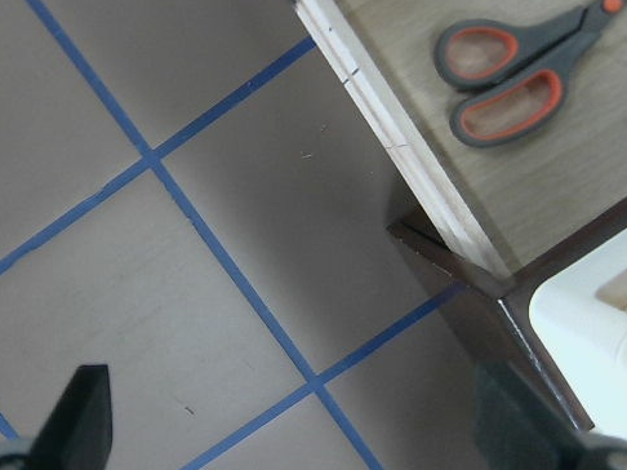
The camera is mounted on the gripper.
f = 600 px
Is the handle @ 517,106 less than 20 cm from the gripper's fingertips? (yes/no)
No.
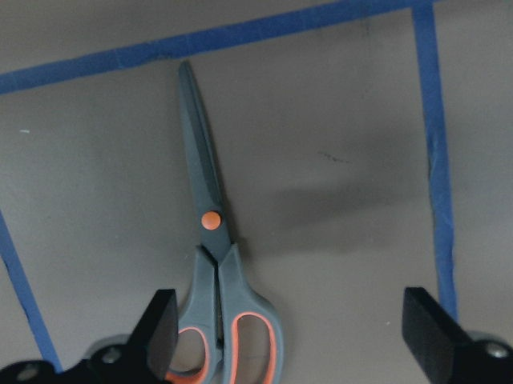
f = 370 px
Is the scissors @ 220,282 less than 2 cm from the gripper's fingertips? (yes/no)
No.
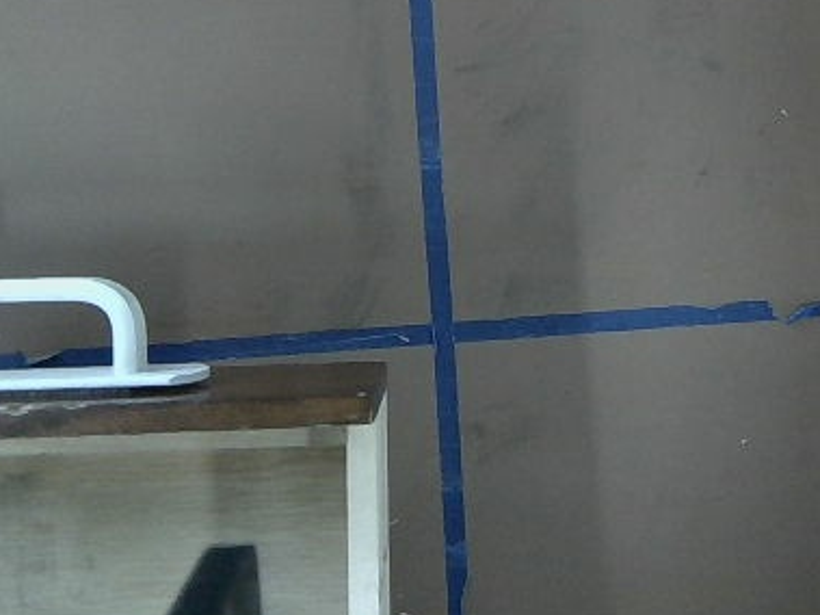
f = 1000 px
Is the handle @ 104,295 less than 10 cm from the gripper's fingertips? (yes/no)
No.
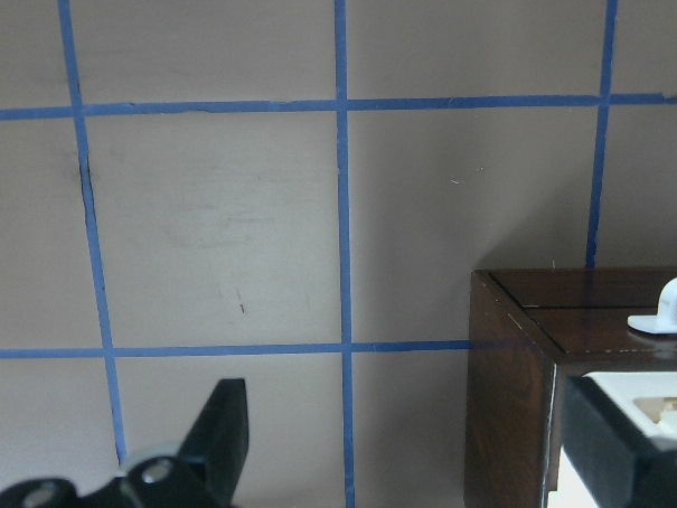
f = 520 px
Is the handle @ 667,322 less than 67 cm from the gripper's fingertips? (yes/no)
Yes.
